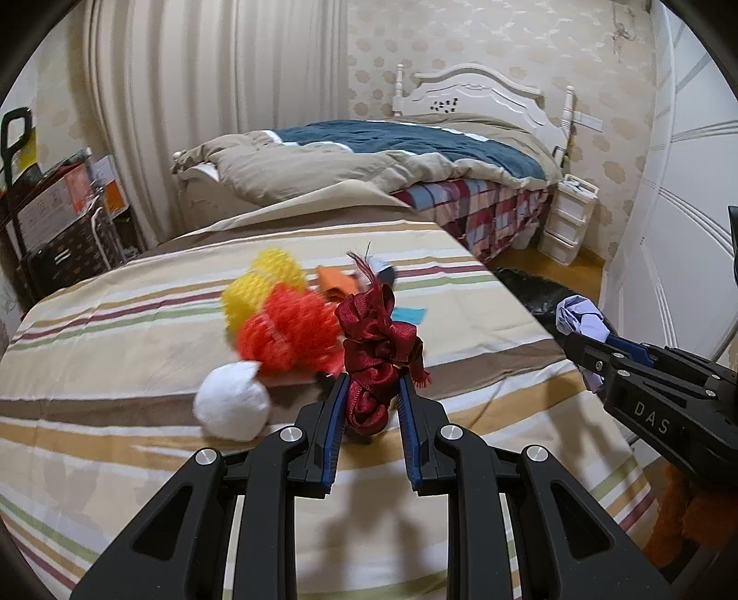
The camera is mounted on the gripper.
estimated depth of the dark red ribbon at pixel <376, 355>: 11.7 cm
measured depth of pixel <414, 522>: 12.0 cm
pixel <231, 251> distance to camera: 32.3 cm
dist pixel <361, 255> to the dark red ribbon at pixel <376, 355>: 21.6 cm
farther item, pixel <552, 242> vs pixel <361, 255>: pixel <552, 242>
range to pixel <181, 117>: 115.5 cm
